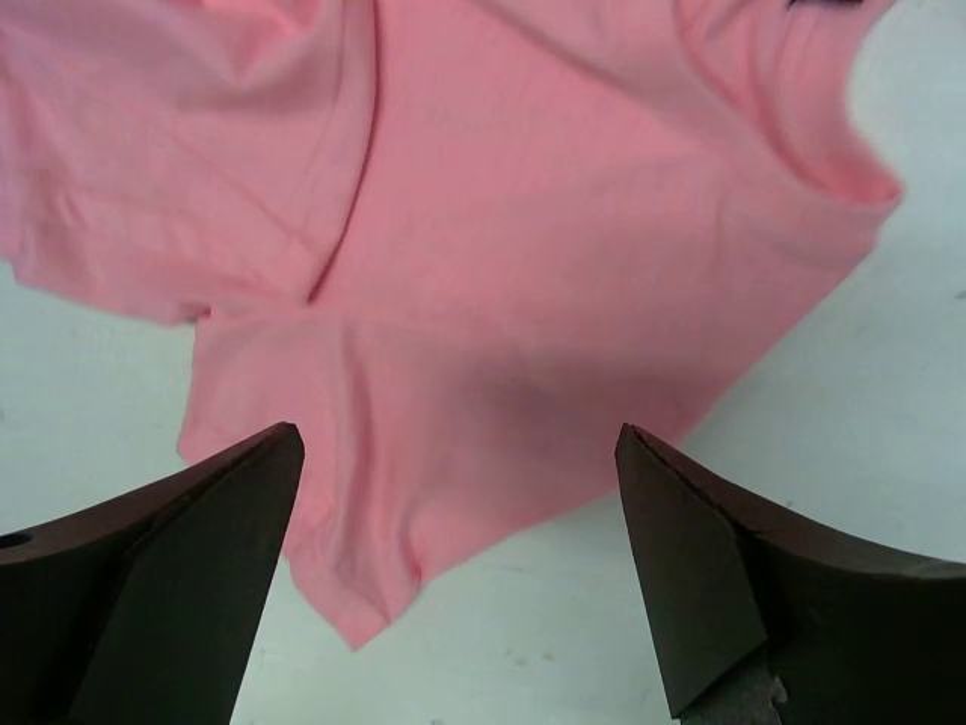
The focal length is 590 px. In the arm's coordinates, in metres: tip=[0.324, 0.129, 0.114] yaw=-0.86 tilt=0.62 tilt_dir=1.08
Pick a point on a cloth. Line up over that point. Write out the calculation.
Cloth: at (461, 234)
Where the gripper would land: (530, 339)
Offset right in the picture ≈ -0.029 m
Offset up in the picture ≈ 0.041 m
Picture right, in the arm's axes = (cos(yaw), sin(yaw)) = (cos(-0.86), sin(-0.86)) = (0.652, -0.758)
Picture up, in the arm's axes = (-sin(yaw), cos(yaw)) = (0.758, 0.652)
Move = offset right × picture right + offset up × picture up = -0.029 × (0.652, -0.758) + 0.041 × (0.758, 0.652) = (0.012, 0.049) m
Goal = tip + move = (0.324, 0.129) + (0.012, 0.049) = (0.336, 0.178) m
Length of the move = √(0.012² + 0.049²) = 0.050 m
Lined up before moving (within 0.02 m)? 0.050 ≥ 0.02, so no
